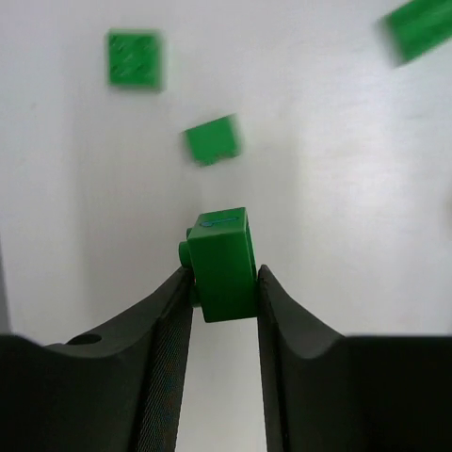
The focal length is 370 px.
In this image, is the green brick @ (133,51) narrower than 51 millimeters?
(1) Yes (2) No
1
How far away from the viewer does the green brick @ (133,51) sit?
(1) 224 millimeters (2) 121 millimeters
1
